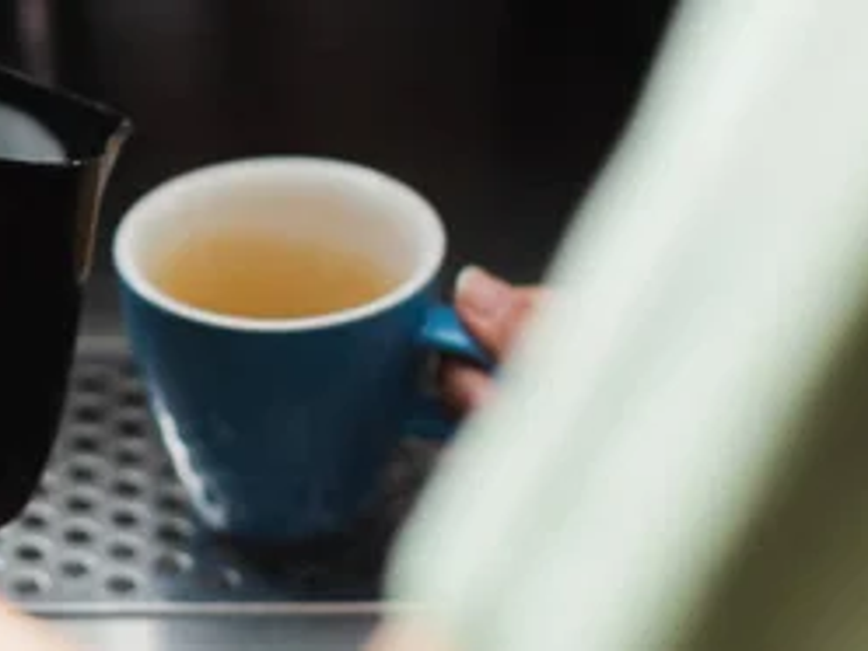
shallower of the spot at pixel column 589, row 449 and the blue cup seen at column 288, row 372:
the spot at pixel column 589, row 449
shallower of the spot at pixel column 40, row 47 and the spot at pixel column 572, row 470:
the spot at pixel column 572, row 470
range the blue cup seen at column 288, row 372 to the spot at pixel column 572, row 470:
33.8 cm
the spot at pixel column 250, row 397 depth:
104.6 cm
